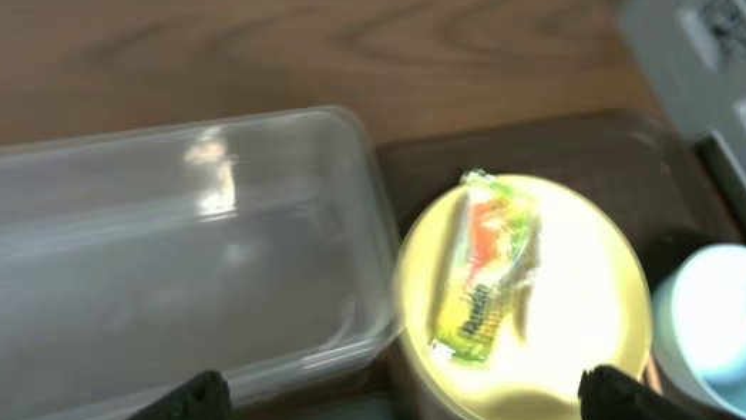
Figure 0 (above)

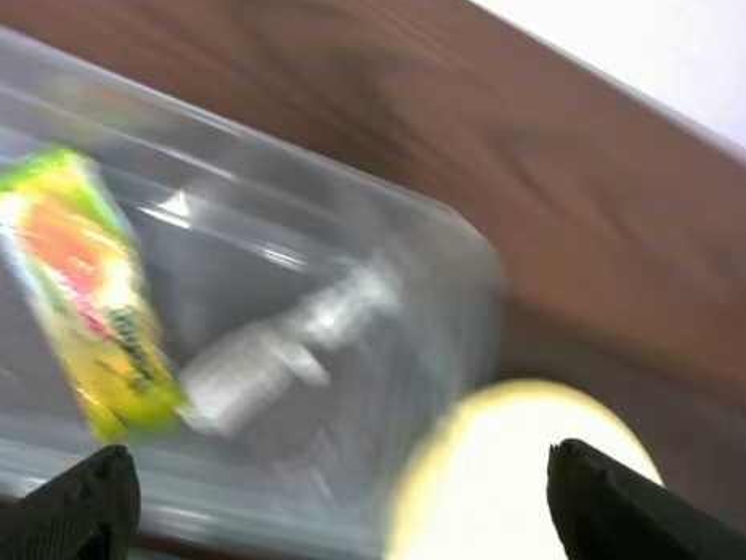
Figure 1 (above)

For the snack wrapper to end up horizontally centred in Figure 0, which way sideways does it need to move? left
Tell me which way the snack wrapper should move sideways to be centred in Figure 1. right
